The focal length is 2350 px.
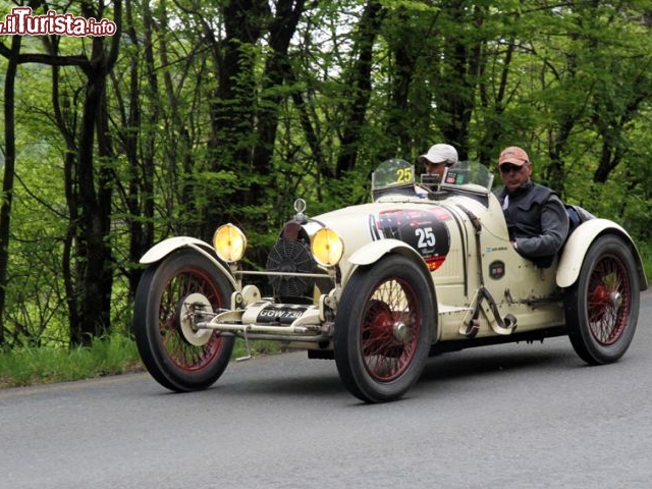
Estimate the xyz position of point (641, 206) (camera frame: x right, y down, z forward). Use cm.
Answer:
(482, -58, 3587)

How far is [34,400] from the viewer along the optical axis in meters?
15.3

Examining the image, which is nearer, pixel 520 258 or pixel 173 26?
pixel 520 258

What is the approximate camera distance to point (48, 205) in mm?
34889

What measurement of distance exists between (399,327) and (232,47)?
49.6 ft

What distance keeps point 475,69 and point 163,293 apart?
18.2m

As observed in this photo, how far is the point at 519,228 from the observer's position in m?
17.8

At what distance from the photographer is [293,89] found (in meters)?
27.0

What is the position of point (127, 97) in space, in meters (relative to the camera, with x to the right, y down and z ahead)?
(-2.79, -2.08, 33.10)

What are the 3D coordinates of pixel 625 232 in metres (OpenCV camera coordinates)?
(2.32, -0.09, 18.18)

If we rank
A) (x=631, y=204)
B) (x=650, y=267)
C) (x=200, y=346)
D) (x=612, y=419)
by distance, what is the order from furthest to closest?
(x=631, y=204) → (x=650, y=267) → (x=200, y=346) → (x=612, y=419)

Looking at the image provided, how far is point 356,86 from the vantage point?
98.1ft

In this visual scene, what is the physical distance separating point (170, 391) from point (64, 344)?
14842 mm

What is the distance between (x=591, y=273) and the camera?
58.0 ft

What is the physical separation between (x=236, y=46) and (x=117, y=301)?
5.64 metres

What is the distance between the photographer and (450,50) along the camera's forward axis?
1206 inches

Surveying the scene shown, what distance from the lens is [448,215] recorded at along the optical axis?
1662 cm

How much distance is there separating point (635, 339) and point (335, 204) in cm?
896

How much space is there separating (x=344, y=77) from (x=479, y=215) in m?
13.2

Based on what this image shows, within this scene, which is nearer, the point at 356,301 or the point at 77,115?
the point at 356,301

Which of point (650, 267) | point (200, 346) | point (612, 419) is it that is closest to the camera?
point (612, 419)

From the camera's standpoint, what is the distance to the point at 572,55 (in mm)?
32913

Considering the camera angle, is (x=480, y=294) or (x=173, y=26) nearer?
(x=480, y=294)
